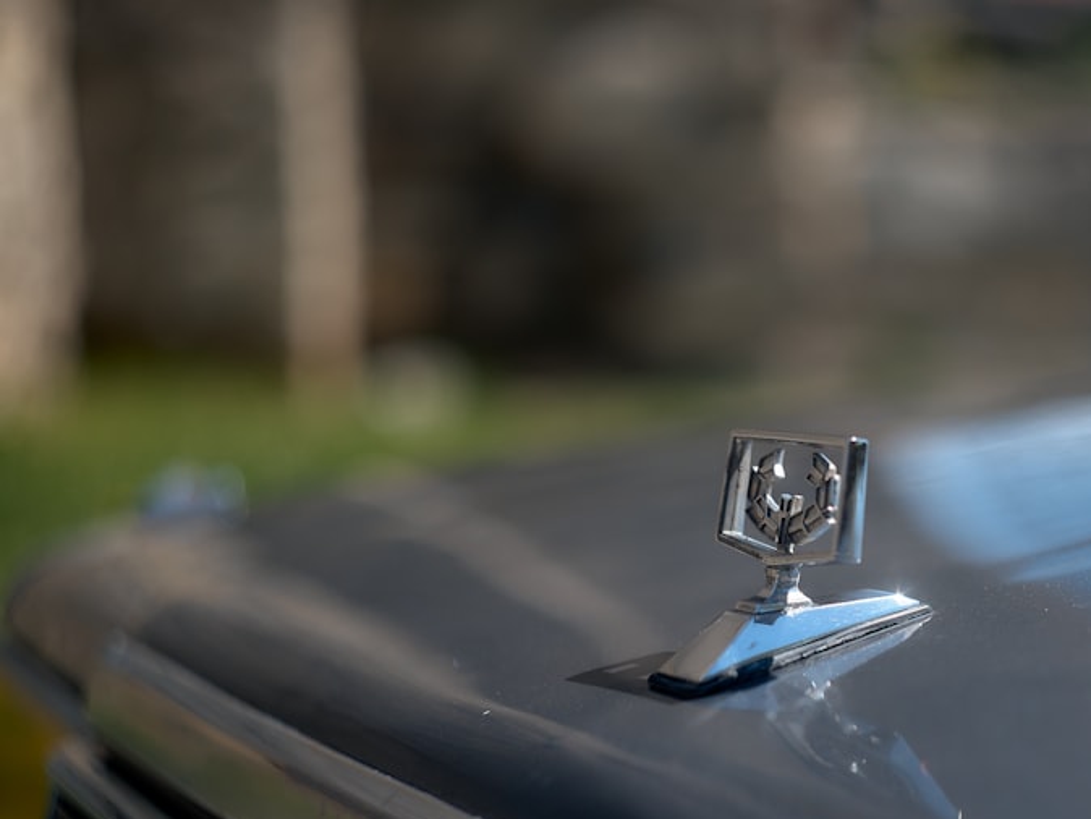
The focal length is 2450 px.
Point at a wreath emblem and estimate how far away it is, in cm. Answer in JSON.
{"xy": [792, 507], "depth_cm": 74.9}
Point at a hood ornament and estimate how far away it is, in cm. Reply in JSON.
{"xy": [784, 562], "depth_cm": 75.2}
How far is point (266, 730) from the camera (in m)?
0.793
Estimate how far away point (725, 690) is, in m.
0.735
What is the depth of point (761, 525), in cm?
75.5
